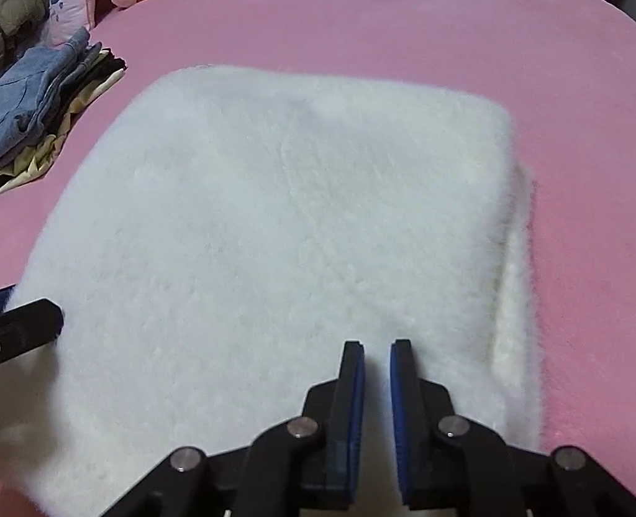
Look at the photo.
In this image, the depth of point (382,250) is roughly 6in.
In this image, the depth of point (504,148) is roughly 7in.
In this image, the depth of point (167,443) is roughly 4in.
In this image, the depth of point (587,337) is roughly 5in.
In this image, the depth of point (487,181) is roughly 6in.
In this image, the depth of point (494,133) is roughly 7in.
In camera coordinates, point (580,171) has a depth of 8in.
